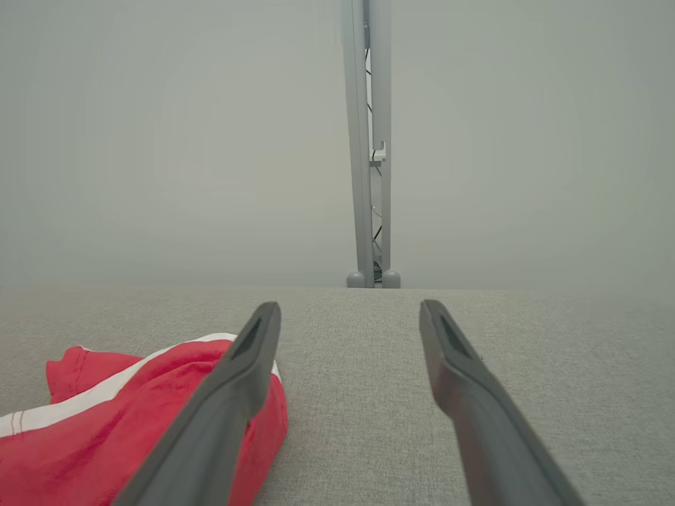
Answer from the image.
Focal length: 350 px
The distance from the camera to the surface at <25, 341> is 38.0 cm.
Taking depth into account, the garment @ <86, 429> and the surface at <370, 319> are 26.1 cm apart.
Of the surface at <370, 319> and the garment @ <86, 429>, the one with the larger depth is the surface at <370, 319>.
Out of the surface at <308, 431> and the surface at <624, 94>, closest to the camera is the surface at <308, 431>.
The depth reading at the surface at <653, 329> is 33.6 cm.
